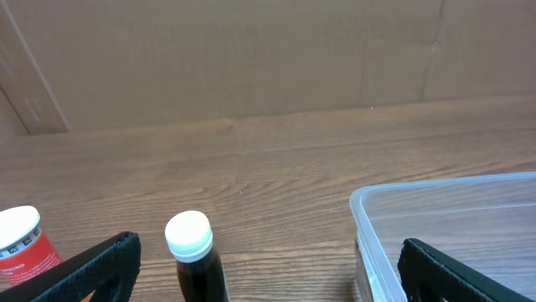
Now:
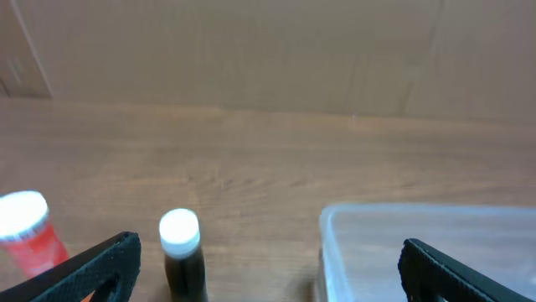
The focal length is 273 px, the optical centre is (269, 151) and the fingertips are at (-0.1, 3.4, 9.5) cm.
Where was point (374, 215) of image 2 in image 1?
[413, 192]
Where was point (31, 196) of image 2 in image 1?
[24, 210]
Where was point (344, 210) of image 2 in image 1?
[376, 190]
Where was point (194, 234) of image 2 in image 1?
[206, 235]
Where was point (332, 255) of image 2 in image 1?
[371, 244]
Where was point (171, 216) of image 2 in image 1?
[178, 218]
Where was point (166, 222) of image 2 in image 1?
[172, 225]
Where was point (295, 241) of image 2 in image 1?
[326, 238]
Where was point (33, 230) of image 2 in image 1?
[22, 242]
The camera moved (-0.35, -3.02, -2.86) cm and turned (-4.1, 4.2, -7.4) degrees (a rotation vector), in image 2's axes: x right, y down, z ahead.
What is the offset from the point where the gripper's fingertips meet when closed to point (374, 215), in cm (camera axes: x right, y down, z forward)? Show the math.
Same point in image 1: (413, 192)
Lens distortion: small
Corrected for the turn = (413, 192) rotated by (4.1, -4.2, 7.4) degrees = (382, 187)
Disparity in y = 187 - 215 = -28 px
Pixels from centre = 187 - 151 = 36 px
Depth = (focal length × move down - pixels from centre × move ahead) / disparity = (273 × (-3.02) - 36 × (-2.86)) / (-28) = (-824.46 - (-102.96)) / (-28) = -721.5 / (-28) = 25.8 cm
Right of the camera = (x - centre x) × depth / focal length = (374 - 269) × 25.8 / 273 = 9.9 cm
Down from the camera = (y - centre y) × depth / focal length = (215 - 151) × 25.8 / 273 = 6.0 cm
Offset = (right, down, depth) - fingertips = (9.9, 6.0, 25.8) - (-0.1, 3.4, 9.5) = (10.0, 2.6, 16.3) cm
Between the fingers? no
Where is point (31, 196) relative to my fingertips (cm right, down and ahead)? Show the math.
Same point in image 1: (24, 210)
Lens distortion: small
Corrected for the turn = (24, 210) rotated by (4.1, -4.2, 7.4) degrees = (-17, 158)
Disparity in x = -17 - 31 = -48 px
Pixels from centre = -17 - 269 = -286 px
Depth = (focal length × move right - pixels from centre × move ahead) / disparity = (273 × (-0.35) - (-286) × (-2.86)) / (-48) = (-95.55 - 817.96) / (-48) = -913.51 / (-48) = 19.0 cm
Right of the camera ≈ -16.8 cm
Down from the camera ≈ 3.2 cm
Offset = (right, down, depth) - fingertips = (-16.8, 3.2, 19.0) - (-0.1, 3.4, 9.5) = (-16.7, -0.2, 9.5) cm
Between the fingers? no
